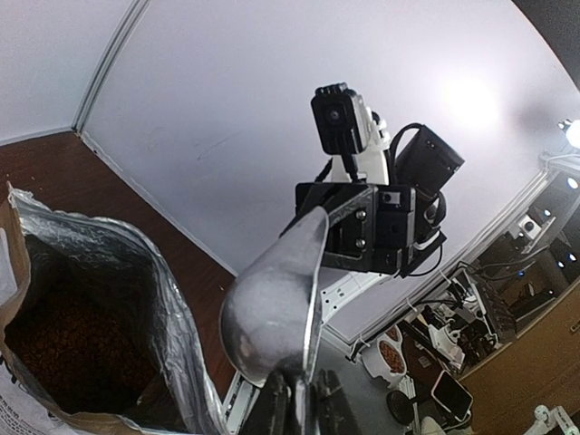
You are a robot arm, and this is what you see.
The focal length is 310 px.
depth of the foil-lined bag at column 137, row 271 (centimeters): 21.0
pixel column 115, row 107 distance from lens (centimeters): 67.3
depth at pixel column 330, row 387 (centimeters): 7.9
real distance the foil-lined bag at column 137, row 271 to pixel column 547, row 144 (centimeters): 83.1
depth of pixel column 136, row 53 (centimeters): 61.4
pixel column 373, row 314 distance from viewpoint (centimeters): 77.1
